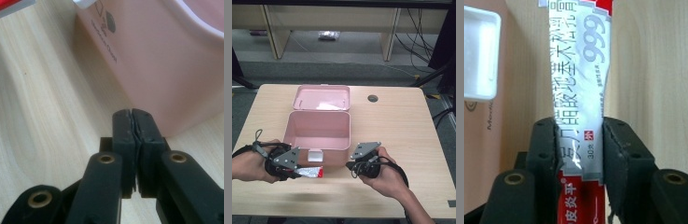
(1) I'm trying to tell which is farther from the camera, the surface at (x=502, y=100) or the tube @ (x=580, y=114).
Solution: the surface at (x=502, y=100)
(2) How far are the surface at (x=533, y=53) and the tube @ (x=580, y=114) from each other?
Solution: Looks like 16.4 cm.
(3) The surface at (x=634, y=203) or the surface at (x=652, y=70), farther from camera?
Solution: The surface at (x=652, y=70) is further away.
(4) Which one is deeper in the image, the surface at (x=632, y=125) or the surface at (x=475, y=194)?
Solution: The surface at (x=632, y=125).
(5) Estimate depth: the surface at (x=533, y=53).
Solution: Maybe 23.3 cm.
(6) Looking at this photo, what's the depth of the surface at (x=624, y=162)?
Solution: The camera is 7.2 cm from the surface at (x=624, y=162).
